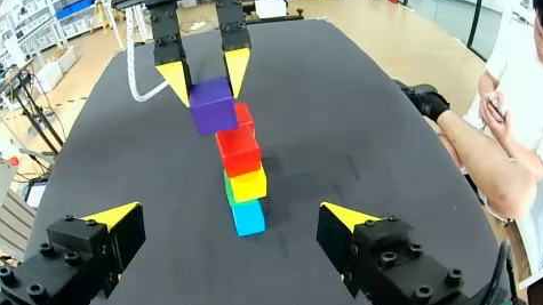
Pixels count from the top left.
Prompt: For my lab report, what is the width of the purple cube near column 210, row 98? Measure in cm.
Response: 3.1 cm

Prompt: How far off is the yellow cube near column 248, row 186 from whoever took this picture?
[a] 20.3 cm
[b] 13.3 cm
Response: [a] 20.3 cm

